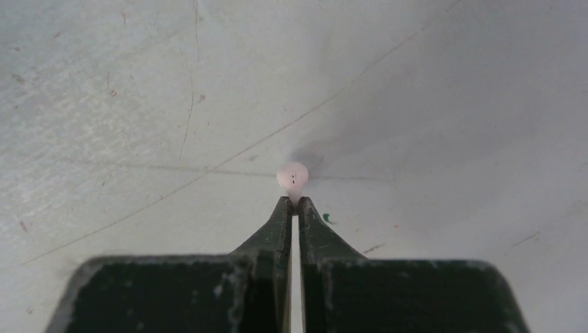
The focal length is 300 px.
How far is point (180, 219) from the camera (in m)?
0.165
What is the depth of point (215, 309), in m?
0.031
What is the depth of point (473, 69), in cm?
15.9
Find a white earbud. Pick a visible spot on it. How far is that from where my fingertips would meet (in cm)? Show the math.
Where the fingertips would meet: at (295, 202), depth ≈ 14.9 cm
White earbud: at (292, 173), depth ≈ 15.6 cm
Forward = object depth − fingertip depth = 15.6 − 14.9 = 0.7 cm
Right of the fingertips ≈ -0.1 cm
Down from the fingertips ≈ -1.5 cm
Total distance = √(forward² + right² + down²) = √(0.7² + (-0.1)² + (-1.5)²) = 1.7 cm
